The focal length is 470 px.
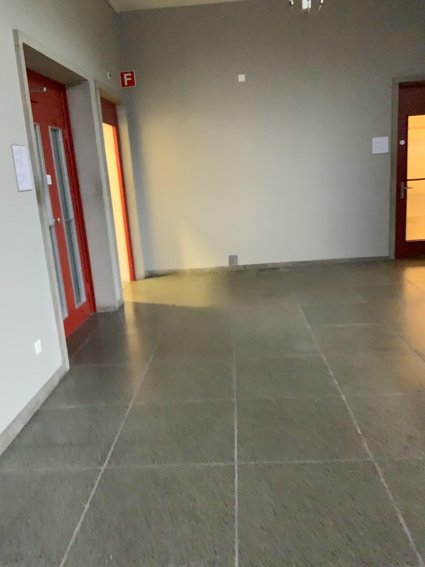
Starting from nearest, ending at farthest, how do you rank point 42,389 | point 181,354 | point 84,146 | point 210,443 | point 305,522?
point 305,522, point 210,443, point 42,389, point 181,354, point 84,146

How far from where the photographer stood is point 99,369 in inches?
145

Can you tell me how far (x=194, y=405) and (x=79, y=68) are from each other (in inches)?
133

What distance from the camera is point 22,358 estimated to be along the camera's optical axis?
9.96 feet

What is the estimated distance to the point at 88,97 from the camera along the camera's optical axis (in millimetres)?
4992

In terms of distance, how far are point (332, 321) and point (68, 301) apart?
2486 mm

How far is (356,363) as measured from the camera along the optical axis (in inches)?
137

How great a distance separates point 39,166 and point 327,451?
298cm

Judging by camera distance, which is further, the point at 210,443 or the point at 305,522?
the point at 210,443

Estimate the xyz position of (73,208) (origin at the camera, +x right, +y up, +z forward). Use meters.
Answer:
(-1.38, 0.69, 4.72)

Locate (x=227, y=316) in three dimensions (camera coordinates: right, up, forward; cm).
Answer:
(17, -40, 477)

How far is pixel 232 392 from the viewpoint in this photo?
10.4ft

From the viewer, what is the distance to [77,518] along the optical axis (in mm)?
2094

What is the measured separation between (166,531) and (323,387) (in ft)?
5.01

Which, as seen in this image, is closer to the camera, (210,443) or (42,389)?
(210,443)

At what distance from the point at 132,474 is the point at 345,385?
1.52 meters

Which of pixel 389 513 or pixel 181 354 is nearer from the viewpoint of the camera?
pixel 389 513

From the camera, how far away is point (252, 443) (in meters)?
2.58

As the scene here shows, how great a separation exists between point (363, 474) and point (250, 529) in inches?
25.6

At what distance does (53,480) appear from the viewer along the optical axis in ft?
7.77

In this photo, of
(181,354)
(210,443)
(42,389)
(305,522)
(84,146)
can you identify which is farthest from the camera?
(84,146)

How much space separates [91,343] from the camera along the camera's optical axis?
4250mm

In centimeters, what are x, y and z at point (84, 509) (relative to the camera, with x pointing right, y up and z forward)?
(-58, -105, 215)
